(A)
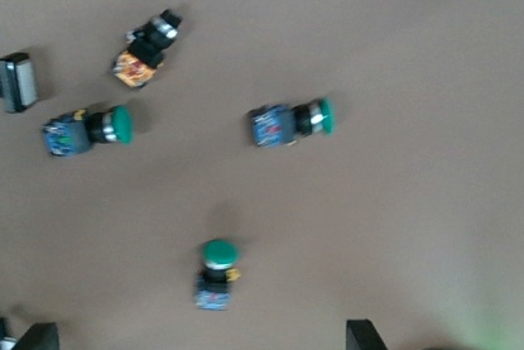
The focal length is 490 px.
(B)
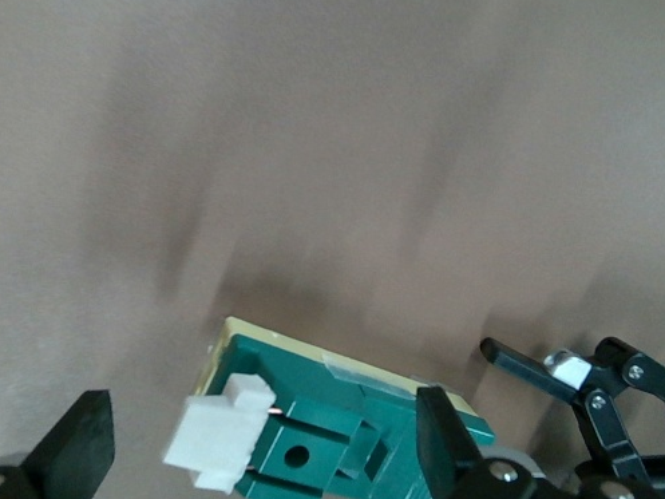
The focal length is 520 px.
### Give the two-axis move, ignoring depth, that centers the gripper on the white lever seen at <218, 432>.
Left: 1.4 centimeters and down: 0.9 centimeters

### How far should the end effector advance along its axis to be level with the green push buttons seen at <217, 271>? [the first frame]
36.5 centimeters

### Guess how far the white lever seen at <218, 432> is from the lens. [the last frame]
16.0 centimeters

